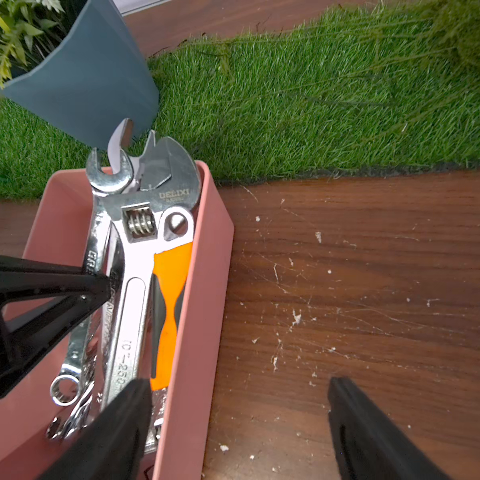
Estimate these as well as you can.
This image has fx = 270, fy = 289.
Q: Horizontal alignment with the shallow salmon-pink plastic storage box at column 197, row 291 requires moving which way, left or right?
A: left
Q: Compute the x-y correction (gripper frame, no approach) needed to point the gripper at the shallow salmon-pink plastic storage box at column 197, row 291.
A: left 0.018 m, down 0.023 m
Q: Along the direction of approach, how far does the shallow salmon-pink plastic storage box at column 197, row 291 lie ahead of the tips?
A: 0.087 m
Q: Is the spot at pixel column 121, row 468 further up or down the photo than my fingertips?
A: down
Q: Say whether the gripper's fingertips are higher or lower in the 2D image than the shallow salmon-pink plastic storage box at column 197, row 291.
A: lower
